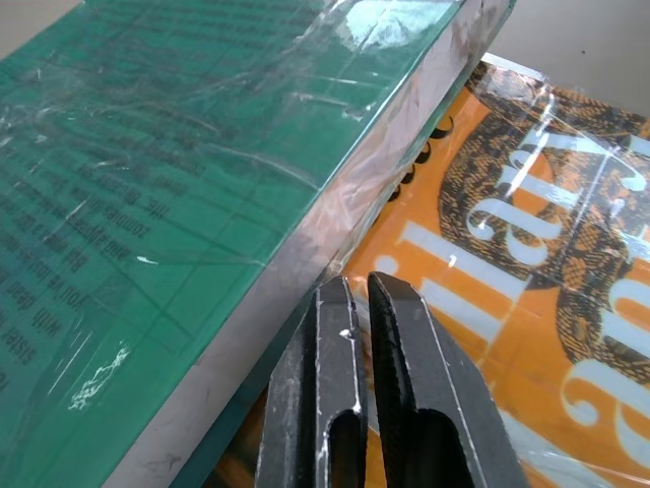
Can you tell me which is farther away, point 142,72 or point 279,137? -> point 142,72
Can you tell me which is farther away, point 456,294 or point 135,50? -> point 135,50
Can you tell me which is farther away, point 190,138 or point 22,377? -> point 190,138
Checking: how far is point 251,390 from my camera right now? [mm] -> 96 mm
